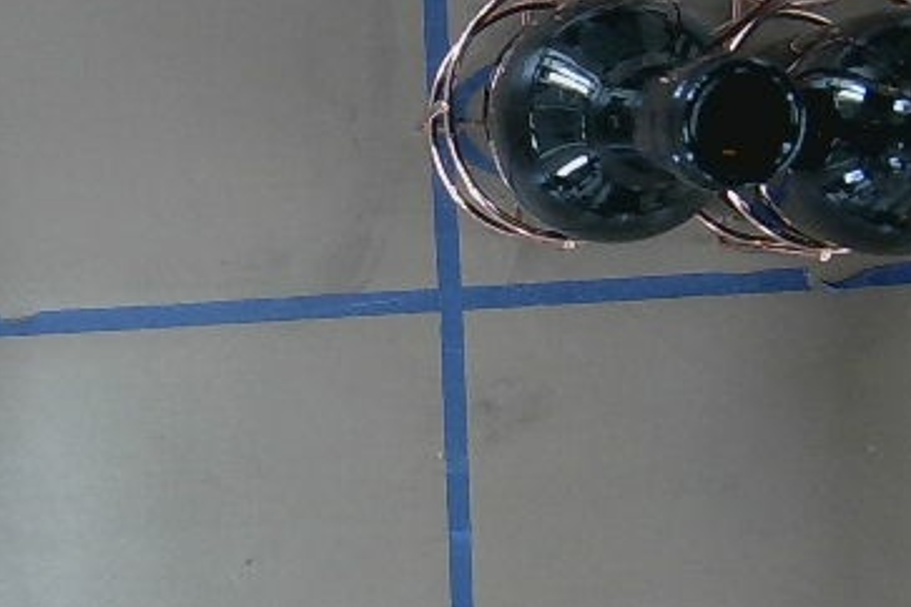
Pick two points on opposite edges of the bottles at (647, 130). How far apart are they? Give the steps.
Real size: about 6.9 cm
Opposite edges: (578, 0), (691, 213)
Size in the image = sqrt((691 - 578)^2 + (213 - 0)^2) = 241 px
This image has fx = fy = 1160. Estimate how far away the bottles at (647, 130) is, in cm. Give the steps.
Depth = focal length * real size / size in the image = 1160 * 6.9 / 241 = 33.2 cm
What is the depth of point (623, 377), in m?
0.50
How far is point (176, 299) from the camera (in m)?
0.49
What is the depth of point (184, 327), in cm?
48.8
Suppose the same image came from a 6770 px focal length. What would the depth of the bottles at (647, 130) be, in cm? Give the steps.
Depth = focal length * real size / size in the image = 6770 * 6.9 / 241 = 193.8 cm
